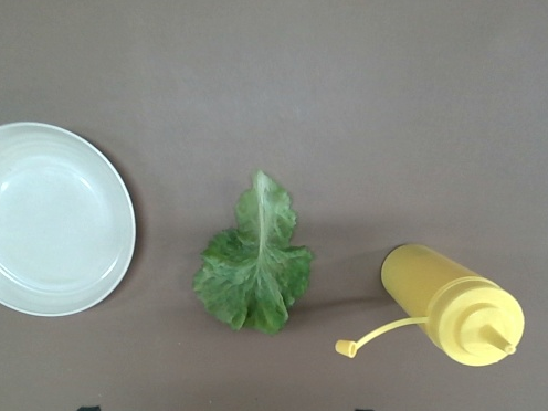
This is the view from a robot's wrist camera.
> If the green lettuce leaf is ranked as more distant from the camera than the yellow squeeze bottle at (467, 315), is that ranking correct or wrong?
correct
> If this photo were flipped horizontally, which side of the yellow squeeze bottle at (467, 315) would the green lettuce leaf appear on, left or right?
right
> Using a camera frame where z increases straight out from the lens, is the z value of the yellow squeeze bottle at (467, 315) smaller than that of the green lettuce leaf?
yes
> To stack the green lettuce leaf on top of the yellow squeeze bottle at (467, 315), which way across the picture must the green lettuce leaf be moved, left or right?
right
